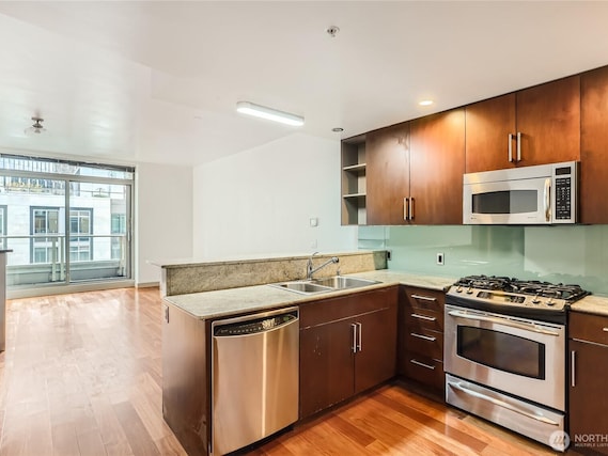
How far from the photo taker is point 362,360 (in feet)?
8.68

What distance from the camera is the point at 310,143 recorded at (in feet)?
15.0

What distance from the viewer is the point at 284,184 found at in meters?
5.07

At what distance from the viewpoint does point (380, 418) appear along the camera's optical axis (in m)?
2.44

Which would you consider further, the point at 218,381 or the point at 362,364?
the point at 362,364

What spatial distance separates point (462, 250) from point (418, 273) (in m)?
0.50

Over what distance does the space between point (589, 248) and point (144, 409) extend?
11.5 ft

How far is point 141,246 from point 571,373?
726 centimetres

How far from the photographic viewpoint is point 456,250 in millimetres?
3184

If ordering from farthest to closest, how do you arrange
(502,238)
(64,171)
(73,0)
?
(64,171) > (502,238) > (73,0)

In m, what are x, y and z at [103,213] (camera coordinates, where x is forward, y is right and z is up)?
(7.11, -4.26, 0.32)

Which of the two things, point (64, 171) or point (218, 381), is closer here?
point (218, 381)

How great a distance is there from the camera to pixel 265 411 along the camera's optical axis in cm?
207

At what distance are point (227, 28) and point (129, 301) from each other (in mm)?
5582

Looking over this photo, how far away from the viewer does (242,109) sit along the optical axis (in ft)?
9.49

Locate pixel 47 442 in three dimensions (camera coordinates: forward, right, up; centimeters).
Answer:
(216, -165, -139)

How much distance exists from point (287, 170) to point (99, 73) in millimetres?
2630

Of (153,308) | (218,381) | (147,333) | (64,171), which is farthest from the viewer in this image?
(64,171)

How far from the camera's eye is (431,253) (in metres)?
3.38

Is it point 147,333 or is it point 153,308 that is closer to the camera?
point 147,333

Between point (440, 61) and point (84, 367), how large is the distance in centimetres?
403

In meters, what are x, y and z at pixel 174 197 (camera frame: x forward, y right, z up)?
(7.63, -2.94, 0.71)

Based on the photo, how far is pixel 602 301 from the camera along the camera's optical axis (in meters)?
2.15
